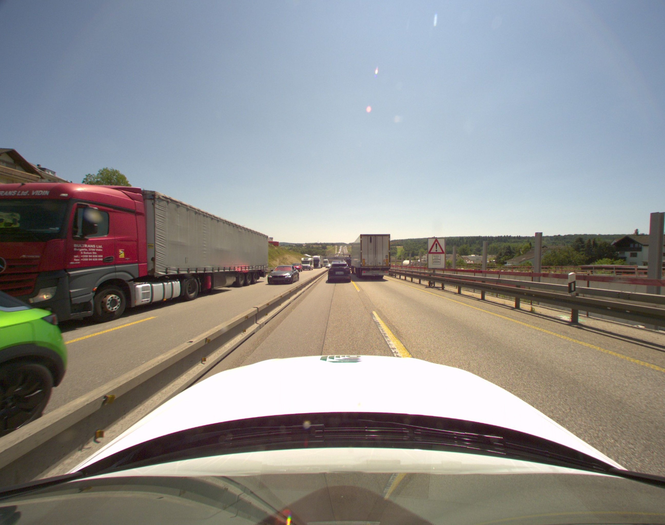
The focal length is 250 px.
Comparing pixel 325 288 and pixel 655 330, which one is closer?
pixel 655 330

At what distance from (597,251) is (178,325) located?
10409cm

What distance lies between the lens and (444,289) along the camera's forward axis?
13.6 meters

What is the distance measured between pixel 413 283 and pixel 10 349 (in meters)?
18.3

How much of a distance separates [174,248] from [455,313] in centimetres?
1005

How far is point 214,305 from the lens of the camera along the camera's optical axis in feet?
30.0

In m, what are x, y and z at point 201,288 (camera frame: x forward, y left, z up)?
(11.40, 6.23, -1.24)

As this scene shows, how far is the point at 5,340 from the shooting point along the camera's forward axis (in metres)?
2.16

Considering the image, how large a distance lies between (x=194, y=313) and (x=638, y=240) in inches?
4310

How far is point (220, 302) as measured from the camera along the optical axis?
993cm

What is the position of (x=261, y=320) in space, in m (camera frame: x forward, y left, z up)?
(6.06, 1.85, -1.43)

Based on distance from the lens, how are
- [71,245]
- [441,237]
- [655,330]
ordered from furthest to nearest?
[441,237], [71,245], [655,330]

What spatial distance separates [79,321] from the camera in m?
2.73

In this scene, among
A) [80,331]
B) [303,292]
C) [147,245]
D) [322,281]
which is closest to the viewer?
[80,331]

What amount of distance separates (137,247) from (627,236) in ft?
370

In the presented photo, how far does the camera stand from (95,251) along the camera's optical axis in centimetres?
641

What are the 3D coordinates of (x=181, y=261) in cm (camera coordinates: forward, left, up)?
(976, 610, 0)

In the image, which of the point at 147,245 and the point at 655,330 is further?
the point at 147,245

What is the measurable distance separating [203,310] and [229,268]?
6.25 m

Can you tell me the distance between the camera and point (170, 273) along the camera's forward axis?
9.13m

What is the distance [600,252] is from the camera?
71.7 m

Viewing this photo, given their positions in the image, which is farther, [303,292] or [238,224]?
[238,224]

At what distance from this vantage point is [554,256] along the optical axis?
7192 centimetres
